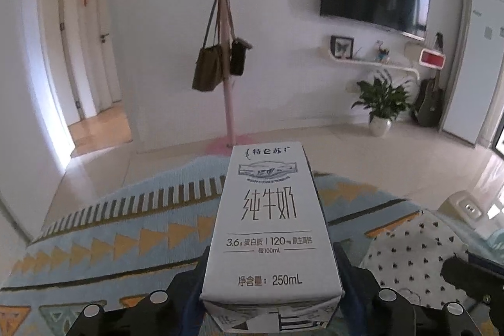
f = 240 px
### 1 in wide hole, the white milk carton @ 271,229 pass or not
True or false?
false

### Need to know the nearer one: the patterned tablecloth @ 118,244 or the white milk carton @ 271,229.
the white milk carton

